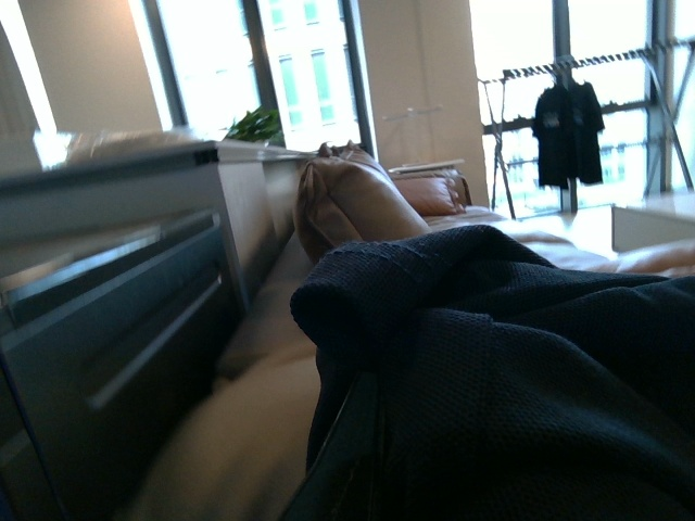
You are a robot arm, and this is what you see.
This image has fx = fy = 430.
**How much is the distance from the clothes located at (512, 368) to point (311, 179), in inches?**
27.8 in

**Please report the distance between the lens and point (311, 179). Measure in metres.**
0.750 m

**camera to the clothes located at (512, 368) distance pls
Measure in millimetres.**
71 mm

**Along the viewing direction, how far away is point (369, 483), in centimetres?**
6.2 cm

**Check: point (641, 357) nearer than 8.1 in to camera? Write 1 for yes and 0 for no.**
1

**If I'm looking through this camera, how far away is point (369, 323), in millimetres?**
77 mm

